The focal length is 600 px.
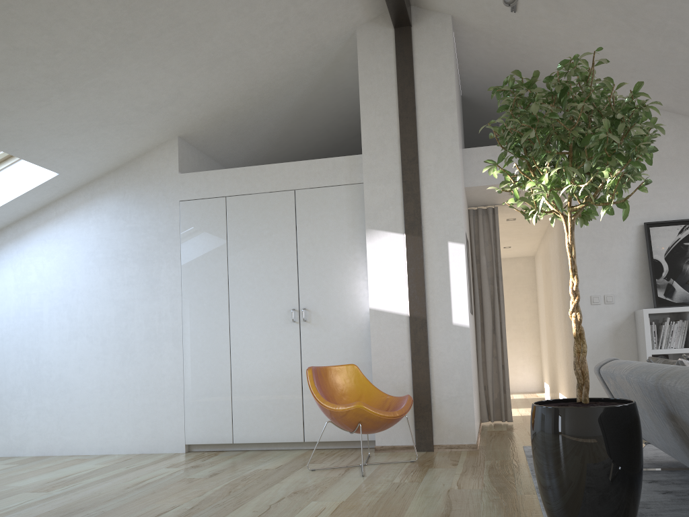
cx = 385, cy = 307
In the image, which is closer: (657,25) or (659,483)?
(659,483)

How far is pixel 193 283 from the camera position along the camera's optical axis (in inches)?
210

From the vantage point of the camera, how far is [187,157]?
560 cm

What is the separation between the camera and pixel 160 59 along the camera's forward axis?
439 centimetres

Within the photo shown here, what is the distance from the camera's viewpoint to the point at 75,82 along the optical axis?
4243mm

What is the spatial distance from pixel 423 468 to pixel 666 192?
3.31 metres

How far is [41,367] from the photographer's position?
5.52 m

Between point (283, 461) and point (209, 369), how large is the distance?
3.94 ft

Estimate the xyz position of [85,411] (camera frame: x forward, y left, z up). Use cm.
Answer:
(542, 272, -94)

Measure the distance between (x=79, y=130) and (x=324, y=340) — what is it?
2.58m

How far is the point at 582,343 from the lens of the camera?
8.18 ft

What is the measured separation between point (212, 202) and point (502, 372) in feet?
11.0

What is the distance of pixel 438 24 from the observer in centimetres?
492

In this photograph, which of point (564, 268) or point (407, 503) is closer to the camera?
point (407, 503)

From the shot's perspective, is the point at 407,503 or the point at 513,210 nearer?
the point at 407,503

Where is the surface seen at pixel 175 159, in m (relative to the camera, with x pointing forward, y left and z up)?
(5.43, 1.91, 1.35)

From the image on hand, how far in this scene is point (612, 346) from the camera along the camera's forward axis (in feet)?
17.3

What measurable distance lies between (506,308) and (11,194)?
7367 mm

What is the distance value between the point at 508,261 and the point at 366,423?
6.85 m

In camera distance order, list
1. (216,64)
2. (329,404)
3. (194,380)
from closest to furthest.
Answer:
(329,404) → (216,64) → (194,380)

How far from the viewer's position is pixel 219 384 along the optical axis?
5221 millimetres

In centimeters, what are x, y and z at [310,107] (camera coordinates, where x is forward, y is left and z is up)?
(596, 75, 200)

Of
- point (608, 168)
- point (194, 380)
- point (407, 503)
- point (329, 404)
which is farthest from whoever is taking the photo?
point (194, 380)
